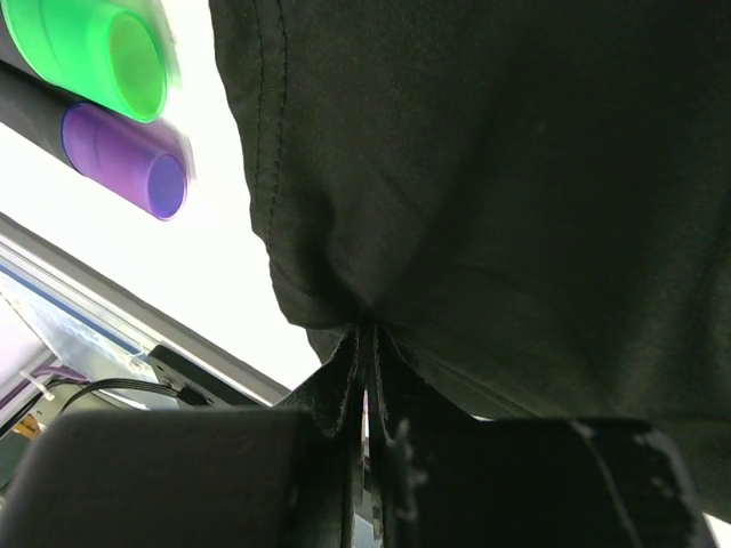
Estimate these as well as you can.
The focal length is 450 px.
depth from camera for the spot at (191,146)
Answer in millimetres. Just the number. 131
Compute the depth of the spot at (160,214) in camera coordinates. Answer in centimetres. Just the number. 13.8
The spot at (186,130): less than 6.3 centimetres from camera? nope
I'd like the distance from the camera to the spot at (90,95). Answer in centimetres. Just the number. 10.8
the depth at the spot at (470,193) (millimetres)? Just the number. 97
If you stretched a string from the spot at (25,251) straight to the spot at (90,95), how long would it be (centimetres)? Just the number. 24.5
